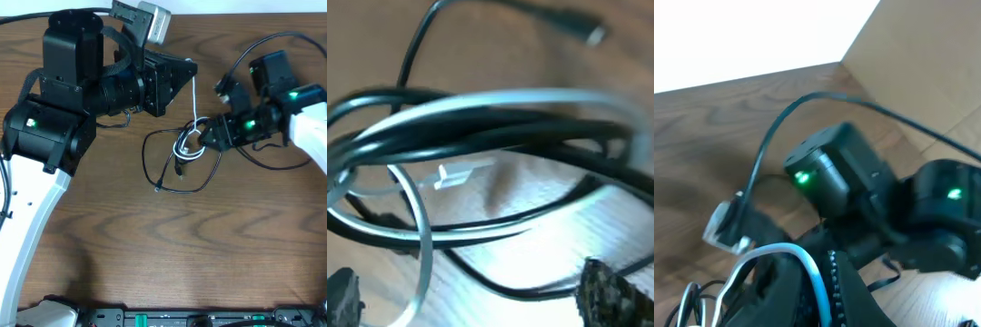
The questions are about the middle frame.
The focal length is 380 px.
Between the spot at pixel [561, 72] and the spot at pixel [439, 27], which is further from where the shot was taken?
A: the spot at pixel [561, 72]
B: the spot at pixel [439, 27]
Answer: B: the spot at pixel [439, 27]
Between the spot at pixel [601, 75] and the spot at pixel [613, 314], which is further from where the shot was taken?
A: the spot at pixel [613, 314]
B: the spot at pixel [601, 75]
Answer: B: the spot at pixel [601, 75]
Between the spot at pixel [395, 284] and the spot at pixel [563, 256], which is further from where the shot was taken?
A: the spot at pixel [563, 256]
B: the spot at pixel [395, 284]
Answer: B: the spot at pixel [395, 284]
How far into the scene is the spot at pixel [392, 47], counting from the camera?
A: 255.1 cm
B: 118.4 cm
C: 55.0 cm
D: 25.5 cm
Answer: D: 25.5 cm
